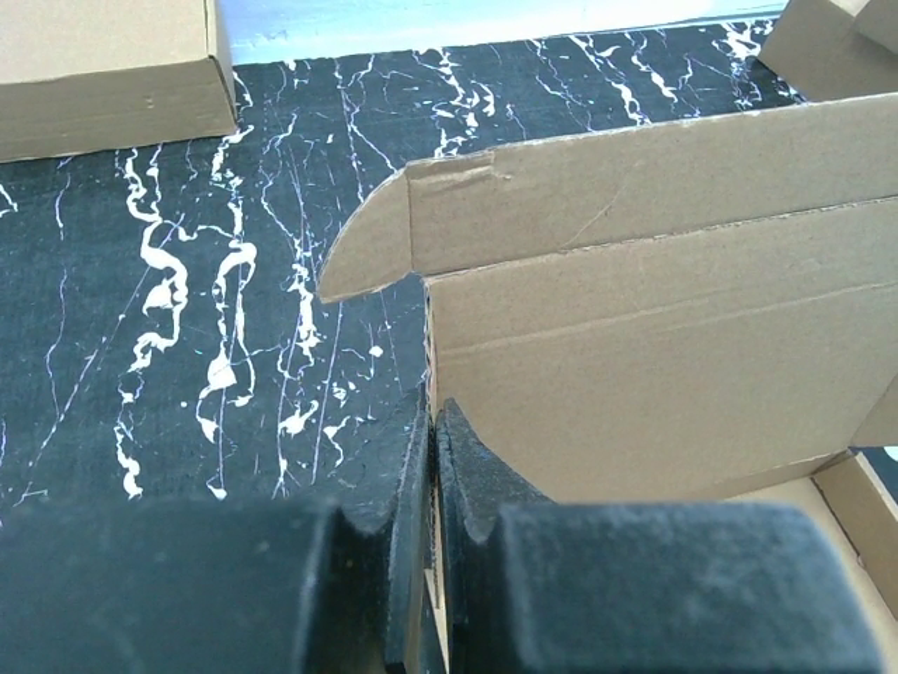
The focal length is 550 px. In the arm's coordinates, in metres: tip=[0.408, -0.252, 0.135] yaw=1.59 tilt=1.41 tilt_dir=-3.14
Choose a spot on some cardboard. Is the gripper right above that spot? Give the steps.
Cardboard: pixel (831, 48)
Where the gripper would land: (414, 516)
Gap right in the image: about 0.287 m
Gap up in the image: about 0.321 m
Image right, in the arm's axes = (cos(yaw), sin(yaw)) = (cos(1.59), sin(1.59)) = (-0.019, 1.000)
Image up, in the arm's axes = (-sin(yaw), cos(yaw)) = (-1.000, -0.019)
Move = gap right * image right + gap up * image up = 0.287 * (-0.019, 1.000) + 0.321 * (-1.000, -0.019) = (-0.326, 0.281) m
New position = tip + move = (0.408, -0.252) + (-0.326, 0.281) = (0.082, 0.029) m
Length of the move = sqrt((-0.326)^2 + 0.281^2) = 0.430 m
Lined up (within 0.02 m)? 0.430 >= 0.02, so no
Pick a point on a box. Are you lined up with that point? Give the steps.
Box: pixel (101, 73)
Where the gripper would land: (414, 516)
Gap right in the image: about -0.191 m
Gap up in the image: about 0.234 m
Image right, in the arm's axes = (cos(yaw), sin(yaw)) = (cos(1.59), sin(1.59)) = (-0.019, 1.000)
Image up, in the arm's axes = (-sin(yaw), cos(yaw)) = (-1.000, -0.019)
Move = gap right * image right + gap up * image up = -0.191 * (-0.019, 1.000) + 0.234 * (-1.000, -0.019) = (-0.230, -0.195) m
New position = tip + move = (0.408, -0.252) + (-0.230, -0.195) = (0.178, -0.447) m
Length of the move = sqrt((-0.230)^2 + (-0.195)^2) = 0.302 m
Lined up (within 0.02 m)? 0.302 >= 0.02, so no
